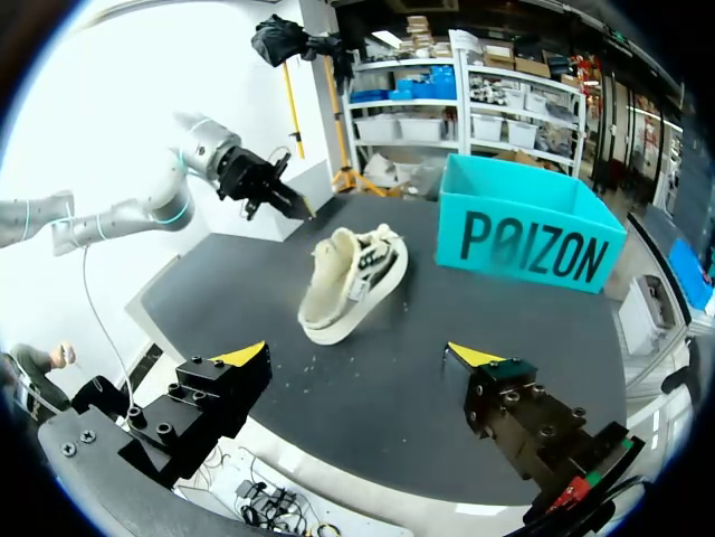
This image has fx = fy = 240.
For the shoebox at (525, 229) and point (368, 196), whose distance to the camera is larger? point (368, 196)
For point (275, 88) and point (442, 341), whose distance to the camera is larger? point (275, 88)
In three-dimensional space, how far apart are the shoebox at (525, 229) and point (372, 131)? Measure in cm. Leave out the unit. 230.1
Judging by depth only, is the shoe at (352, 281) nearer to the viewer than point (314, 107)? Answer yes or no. Yes.
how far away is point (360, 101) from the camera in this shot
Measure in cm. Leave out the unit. 203.1
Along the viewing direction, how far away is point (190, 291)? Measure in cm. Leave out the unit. 50.0
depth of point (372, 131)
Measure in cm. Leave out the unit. 218.8
